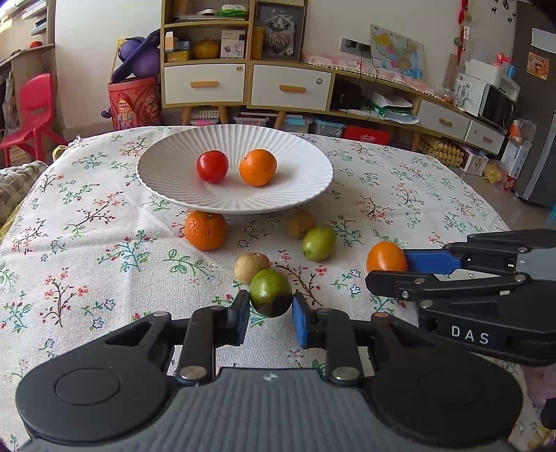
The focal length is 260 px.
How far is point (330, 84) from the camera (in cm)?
103.0
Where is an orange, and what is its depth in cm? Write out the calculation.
Location: (257, 167)
Edges: (246, 183), (269, 152)
Apparent span = √((269 − 246)² + (183 − 152)²) = 39 px
Physical span ≈ 4.2 cm
Depth = focal length × physical span / apparent span = 260 × 4.2 / 39 = 28.0 cm
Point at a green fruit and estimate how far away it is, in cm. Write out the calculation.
Location: (271, 289)
Edges: (269, 269), (272, 317)
Apparent span = √((272 − 269)² + (317 − 269)²) = 48 px
Physical span ≈ 2.9 cm
Depth = focal length × physical span / apparent span = 260 × 2.9 / 48 = 15.7 cm
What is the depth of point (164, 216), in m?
0.24
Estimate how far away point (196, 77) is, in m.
0.93
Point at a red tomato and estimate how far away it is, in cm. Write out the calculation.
Location: (211, 163)
Edges: (196, 166), (228, 166)
Apparent span = 228 − 196 = 32 px
Physical span ≈ 3.6 cm
Depth = focal length × physical span / apparent span = 260 × 3.6 / 32 = 29.2 cm
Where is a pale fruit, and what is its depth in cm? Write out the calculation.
Location: (250, 264)
Edges: (235, 277), (264, 254)
Apparent span = √((264 − 235)² + (277 − 254)²) = 37 px
Physical span ≈ 2.7 cm
Depth = focal length × physical span / apparent span = 260 × 2.7 / 37 = 19.0 cm
